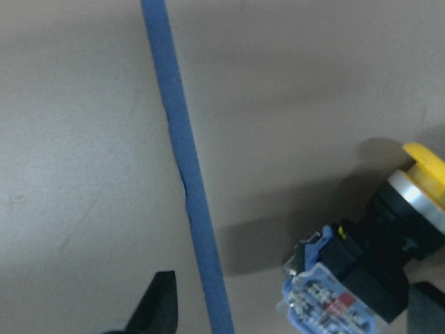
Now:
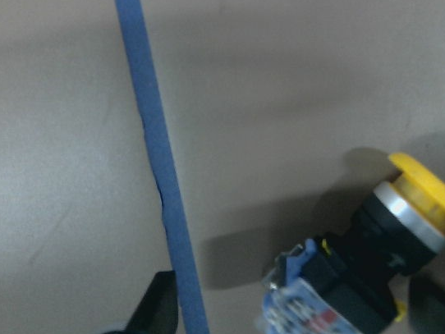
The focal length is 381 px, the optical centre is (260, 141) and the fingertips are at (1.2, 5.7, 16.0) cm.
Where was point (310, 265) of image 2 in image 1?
[328, 250]
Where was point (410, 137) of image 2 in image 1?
[425, 128]
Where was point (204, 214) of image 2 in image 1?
[226, 202]
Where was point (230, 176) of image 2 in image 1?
[250, 165]
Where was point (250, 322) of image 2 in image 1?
[271, 306]
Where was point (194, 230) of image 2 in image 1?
[216, 218]
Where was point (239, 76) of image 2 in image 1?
[259, 70]
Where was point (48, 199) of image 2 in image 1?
[77, 190]
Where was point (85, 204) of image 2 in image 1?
[112, 194]
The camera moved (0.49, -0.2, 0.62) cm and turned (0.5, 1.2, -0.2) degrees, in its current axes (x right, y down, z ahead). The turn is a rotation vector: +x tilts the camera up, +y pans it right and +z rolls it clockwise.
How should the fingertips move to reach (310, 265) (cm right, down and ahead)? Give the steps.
In image 1: (328, 250)
Lens distortion: small
Corrected for the turn = (328, 250) rotated by (-0.5, -1.2, 0.2) degrees = (320, 253)
Disparity in y = 253 - 265 = -12 px
Pixels from centre = 253 - 141 = 112 px
Depth = (focal length · move down - pixels from centre · move ahead) / disparity = (381 · (-0.2) - 112 · 0.62) / (-12) = (-76.2 - 69.44) / (-12) = -145.64 / (-12) = 12.1 cm
Right of the camera = (x - centre x) · depth / focal length = (310 - 260) · 12.1 / 381 = 1.6 cm
Down from the camera = (y - centre y) · depth / focal length = (265 - 141) · 12.1 / 381 = 3.9 cm
Offset = (right, down, depth) - fingertips = (1.6, 3.9, 12.1) - (1.2, 5.7, 16.0) = (0.4, -1.8, -3.9) cm
Between the fingers? no
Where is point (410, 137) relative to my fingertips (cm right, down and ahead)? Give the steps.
In image 1: (425, 128)
Lens distortion: small
Corrected for the turn = (425, 128) rotated by (-0.5, -1.2, 0.2) degrees = (416, 132)
Disparity in x = 416 - 410 = 6 px, too small to triangulate
Depth ≈ 14.9 cm
Right of the camera = (x - centre x) · depth / focal length = (410 - 260) · 14.9 / 381 = 5.9 cm
Down from the camera = (y - centre y) · depth / focal length = (137 - 141) · 14.9 / 381 = -0.2 cm
Offset = (right, down, depth) - fingertips = (5.9, -0.2, 14.9) - (1.2, 5.7, 16.0) = (4.7, -5.9, -1.1) cm
Between the fingers? no
